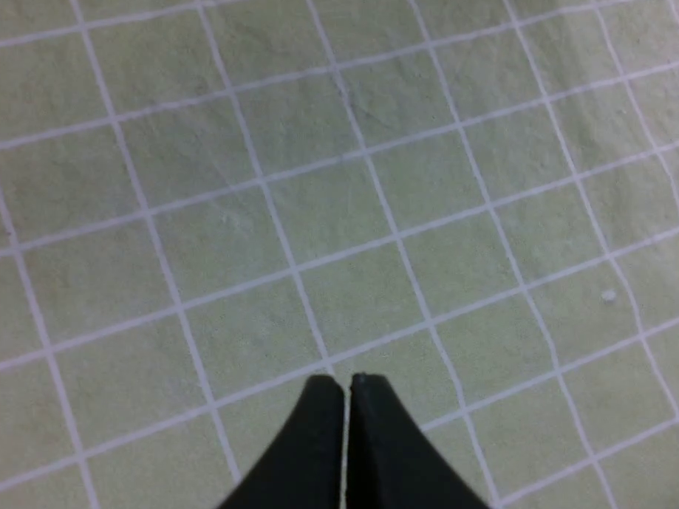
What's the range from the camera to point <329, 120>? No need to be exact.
around 29 cm
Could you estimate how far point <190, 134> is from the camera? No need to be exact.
around 27 cm
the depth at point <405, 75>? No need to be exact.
around 30 cm
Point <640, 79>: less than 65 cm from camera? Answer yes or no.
yes
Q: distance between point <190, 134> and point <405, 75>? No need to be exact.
around 10 cm
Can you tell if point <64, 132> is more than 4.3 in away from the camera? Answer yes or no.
yes
